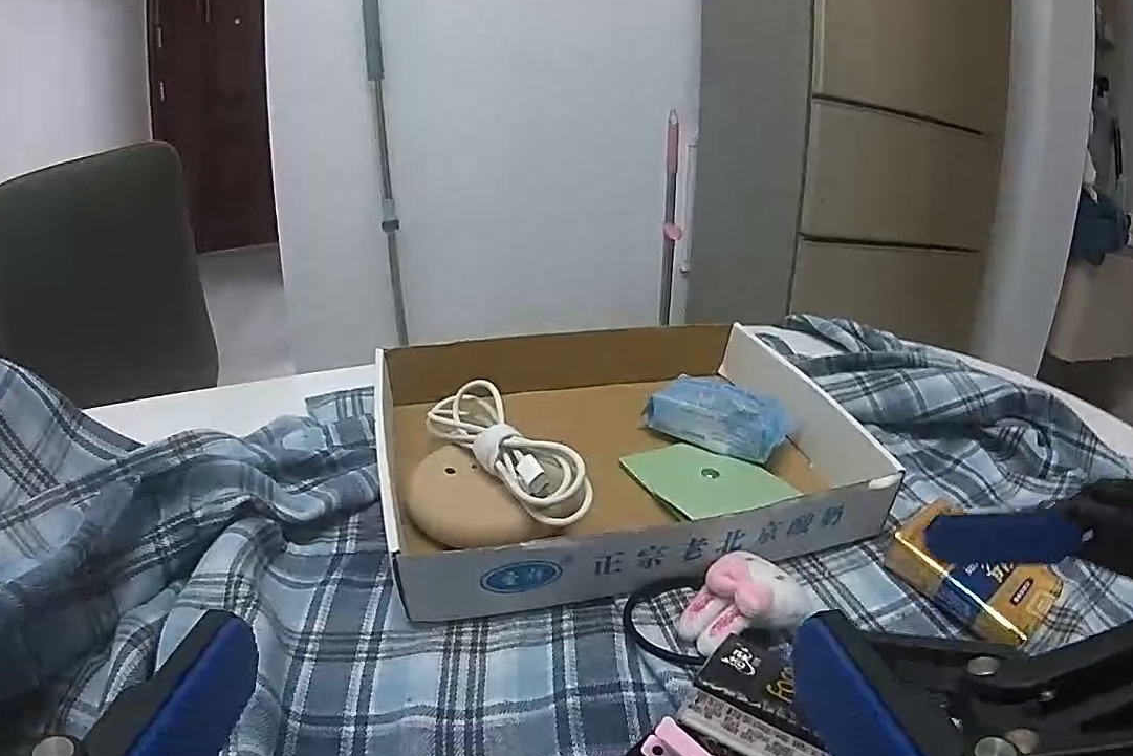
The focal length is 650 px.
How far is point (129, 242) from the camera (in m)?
0.827
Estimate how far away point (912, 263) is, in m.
1.073
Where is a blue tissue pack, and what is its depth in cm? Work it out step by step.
Location: (711, 413)
Edge pixels: (656, 393), (784, 438)
Apparent size = √((784 − 656)² + (438 − 393)²) = 136 px
Real size ≈ 7.8 cm
Depth = focal length × real size / apparent size = 650 × 7.8 / 136 = 37.3 cm
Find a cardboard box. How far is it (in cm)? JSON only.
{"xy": [582, 389], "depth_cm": 42.1}
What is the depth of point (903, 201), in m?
1.004
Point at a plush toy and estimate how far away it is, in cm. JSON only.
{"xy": [745, 592], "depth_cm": 23.2}
